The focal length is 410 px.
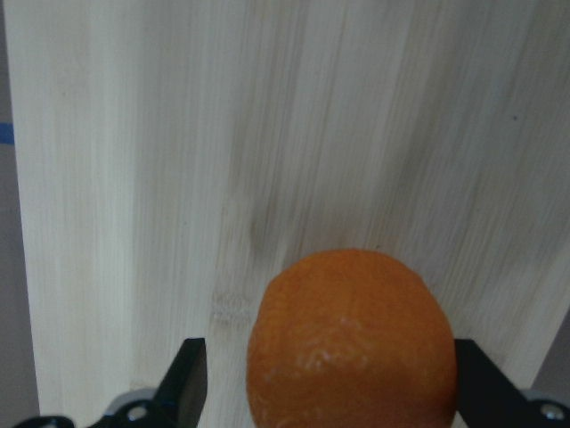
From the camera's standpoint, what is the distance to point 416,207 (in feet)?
0.536

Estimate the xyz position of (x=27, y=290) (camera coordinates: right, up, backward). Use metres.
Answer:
(-0.134, -0.038, -0.212)

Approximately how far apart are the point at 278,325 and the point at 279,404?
23mm

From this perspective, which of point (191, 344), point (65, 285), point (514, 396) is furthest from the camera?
point (65, 285)

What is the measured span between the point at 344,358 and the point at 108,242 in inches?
4.85

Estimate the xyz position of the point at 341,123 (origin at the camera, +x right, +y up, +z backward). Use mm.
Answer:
(20, 35, -155)

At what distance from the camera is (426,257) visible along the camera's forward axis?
17.0 centimetres

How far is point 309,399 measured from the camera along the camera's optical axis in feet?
0.386

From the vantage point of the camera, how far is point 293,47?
0.487 feet

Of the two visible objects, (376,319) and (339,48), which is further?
(339,48)

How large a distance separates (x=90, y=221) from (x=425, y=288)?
0.145 meters

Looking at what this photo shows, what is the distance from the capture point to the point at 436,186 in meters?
0.159

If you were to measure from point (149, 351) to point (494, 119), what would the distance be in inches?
7.35

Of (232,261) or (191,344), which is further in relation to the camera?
(232,261)

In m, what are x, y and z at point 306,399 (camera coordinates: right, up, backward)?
(0.006, -0.053, -0.118)

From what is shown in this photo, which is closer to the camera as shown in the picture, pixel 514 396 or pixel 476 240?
pixel 514 396

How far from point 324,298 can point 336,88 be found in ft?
0.248

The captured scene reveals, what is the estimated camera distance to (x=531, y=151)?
0.151 metres

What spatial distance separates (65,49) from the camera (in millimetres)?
159

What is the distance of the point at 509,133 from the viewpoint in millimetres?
150

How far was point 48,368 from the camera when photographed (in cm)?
22.1

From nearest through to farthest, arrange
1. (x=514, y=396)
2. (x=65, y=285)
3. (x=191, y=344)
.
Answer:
(x=514, y=396)
(x=191, y=344)
(x=65, y=285)

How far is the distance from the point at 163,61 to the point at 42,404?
0.667 ft
